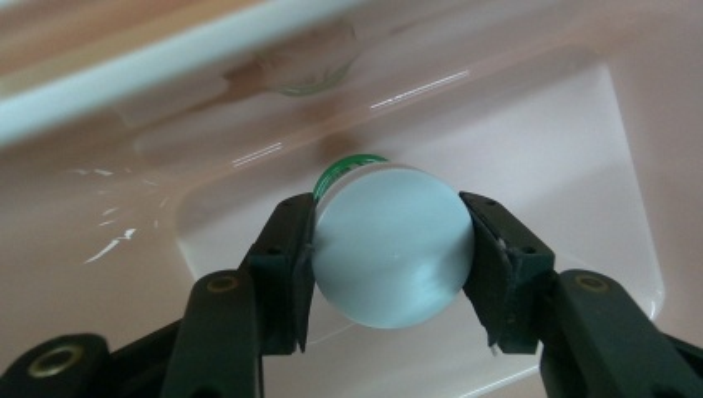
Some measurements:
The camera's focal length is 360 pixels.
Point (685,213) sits 15.1 centimetres from the camera.
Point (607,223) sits 16.7 centimetres from the camera.
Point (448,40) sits 14.8 centimetres from the camera.
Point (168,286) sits 15.6 centimetres from the camera.
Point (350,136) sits 15.2 centimetres from the camera.
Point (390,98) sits 15.1 centimetres from the camera.
